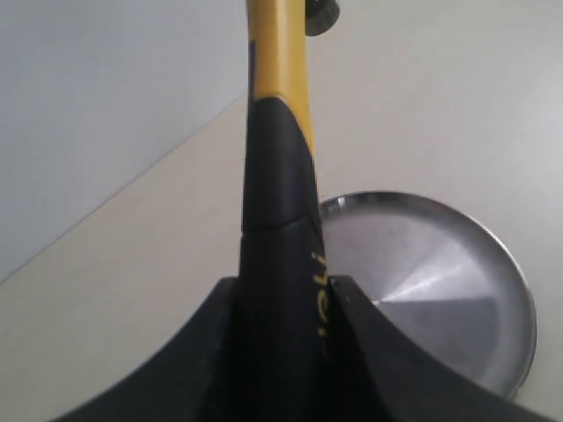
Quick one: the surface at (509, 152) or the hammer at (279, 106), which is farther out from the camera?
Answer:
The surface at (509, 152)
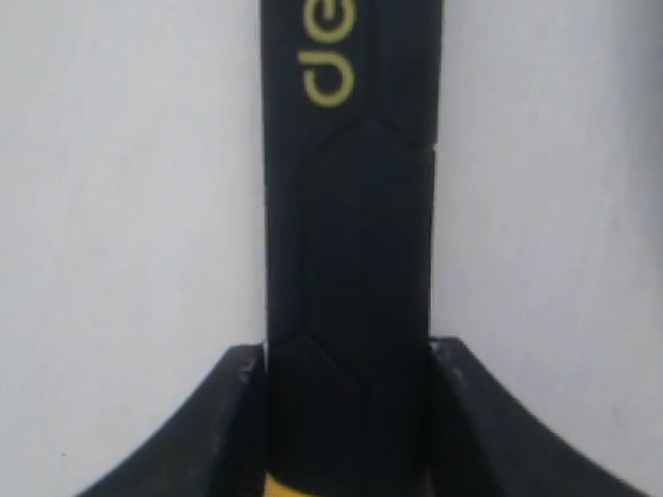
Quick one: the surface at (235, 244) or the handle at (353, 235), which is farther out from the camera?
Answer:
The surface at (235, 244)
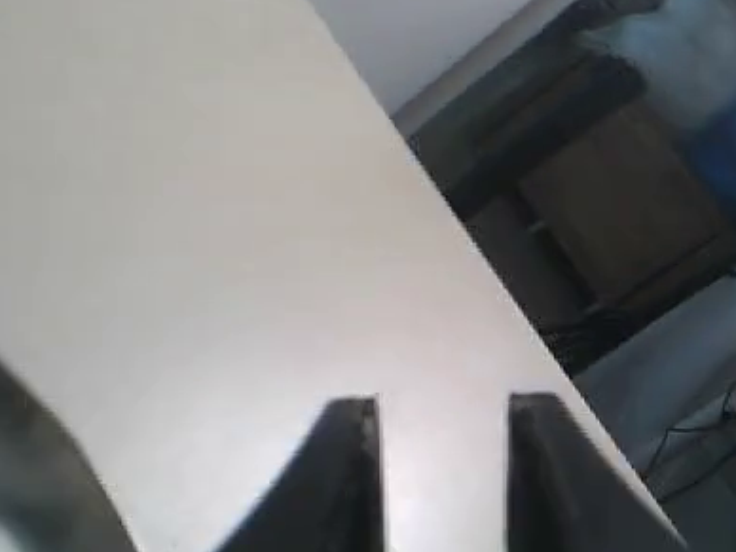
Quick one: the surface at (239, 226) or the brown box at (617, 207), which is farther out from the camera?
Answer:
The brown box at (617, 207)
